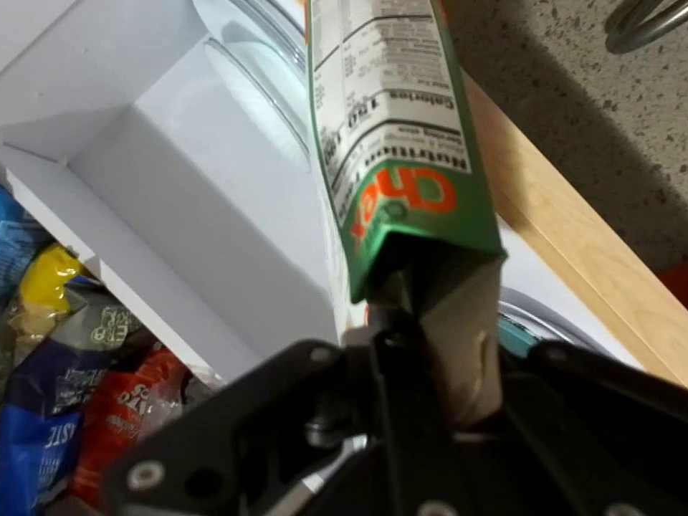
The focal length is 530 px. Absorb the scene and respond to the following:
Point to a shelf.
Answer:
(106, 251)

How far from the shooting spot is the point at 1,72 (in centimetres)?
43.3

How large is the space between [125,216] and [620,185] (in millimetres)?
713

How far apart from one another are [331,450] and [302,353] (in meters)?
0.026

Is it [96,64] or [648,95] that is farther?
[648,95]

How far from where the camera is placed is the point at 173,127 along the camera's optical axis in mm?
707

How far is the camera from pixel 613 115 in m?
0.799

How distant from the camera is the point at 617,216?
80.8 cm

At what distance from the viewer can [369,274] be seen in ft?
0.403

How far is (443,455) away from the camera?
8.3 centimetres

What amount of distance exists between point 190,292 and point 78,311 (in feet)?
0.822

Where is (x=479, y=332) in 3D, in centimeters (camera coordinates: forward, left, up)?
(11.4, -2.8, -1.6)

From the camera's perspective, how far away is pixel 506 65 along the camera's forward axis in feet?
2.567

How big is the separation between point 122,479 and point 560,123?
2.709 ft

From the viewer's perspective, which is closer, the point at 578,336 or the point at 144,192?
the point at 578,336

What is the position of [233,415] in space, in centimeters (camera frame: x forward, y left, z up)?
(9.8, 2.1, -3.0)

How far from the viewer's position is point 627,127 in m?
0.802

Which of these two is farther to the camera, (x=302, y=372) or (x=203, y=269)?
(x=203, y=269)
